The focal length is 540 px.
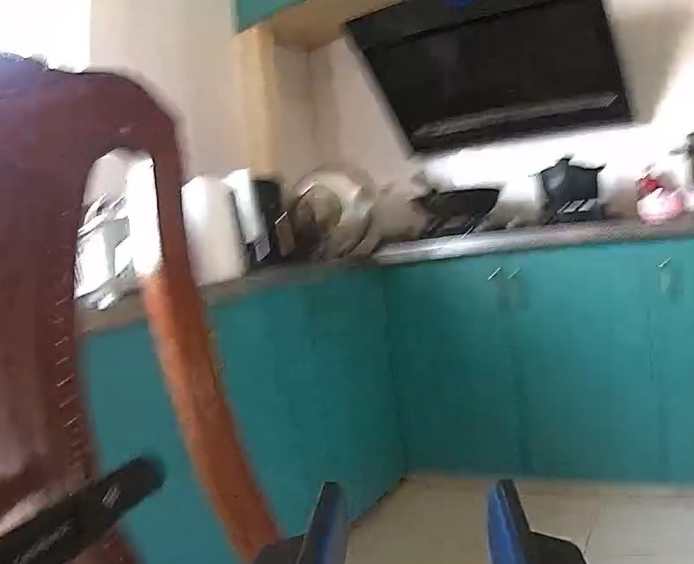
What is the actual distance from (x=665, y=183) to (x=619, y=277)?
519 mm

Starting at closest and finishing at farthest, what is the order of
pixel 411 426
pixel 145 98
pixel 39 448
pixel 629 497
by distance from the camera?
pixel 39 448 < pixel 145 98 < pixel 629 497 < pixel 411 426

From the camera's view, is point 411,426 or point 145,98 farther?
point 411,426

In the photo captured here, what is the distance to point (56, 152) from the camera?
352 mm

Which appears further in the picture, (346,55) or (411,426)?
(346,55)

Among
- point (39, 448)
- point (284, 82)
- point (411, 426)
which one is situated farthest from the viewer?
point (284, 82)

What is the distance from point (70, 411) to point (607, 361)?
1373 millimetres

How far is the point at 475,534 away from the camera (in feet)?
4.43

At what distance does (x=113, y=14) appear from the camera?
61.64 inches

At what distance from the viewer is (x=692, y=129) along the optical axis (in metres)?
1.55

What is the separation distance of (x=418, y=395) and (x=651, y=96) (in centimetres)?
133.5

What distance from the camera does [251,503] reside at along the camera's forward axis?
0.41 meters

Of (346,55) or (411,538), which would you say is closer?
(411,538)

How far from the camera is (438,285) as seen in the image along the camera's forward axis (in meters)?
1.62

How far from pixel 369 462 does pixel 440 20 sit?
4.843ft

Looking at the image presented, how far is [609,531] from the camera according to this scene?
3.939 feet

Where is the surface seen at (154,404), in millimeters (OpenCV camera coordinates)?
(-394, 235, 1032)

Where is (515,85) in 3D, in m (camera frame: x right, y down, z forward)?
(0.561, -0.707, 1.752)

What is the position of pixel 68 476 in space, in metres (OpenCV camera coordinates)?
(-0.190, 0.120, 0.311)

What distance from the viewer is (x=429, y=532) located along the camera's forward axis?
4.616 ft

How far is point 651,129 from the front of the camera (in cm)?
163.4

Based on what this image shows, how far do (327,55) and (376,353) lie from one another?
1392 mm

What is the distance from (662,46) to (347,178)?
1.23 m
